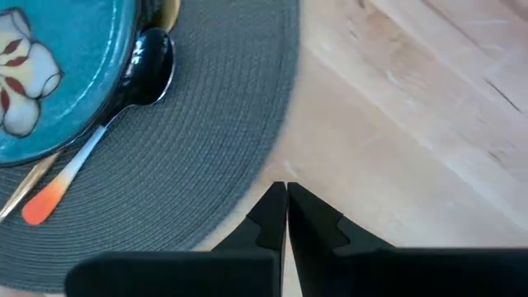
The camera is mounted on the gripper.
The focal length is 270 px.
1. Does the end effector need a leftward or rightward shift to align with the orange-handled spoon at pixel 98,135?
Left
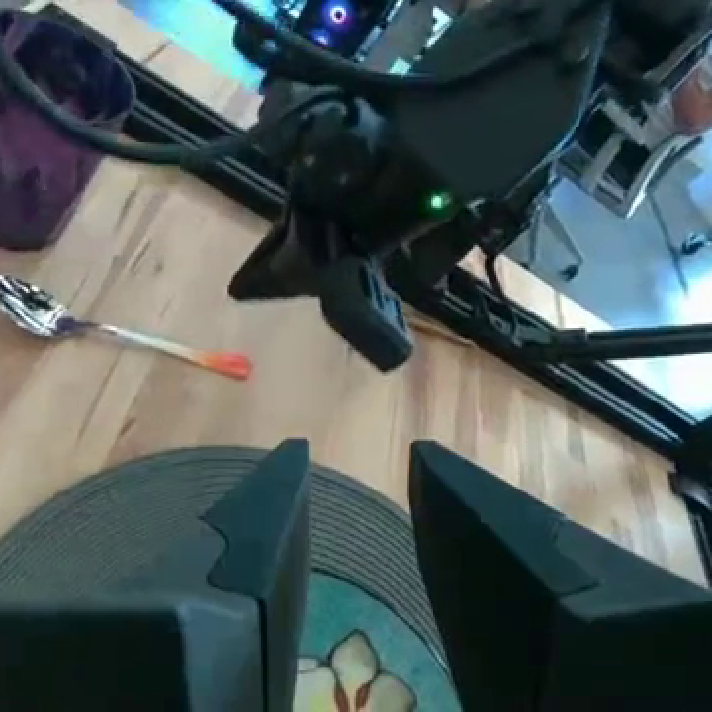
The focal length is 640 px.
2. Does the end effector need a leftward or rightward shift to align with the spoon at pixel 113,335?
Left
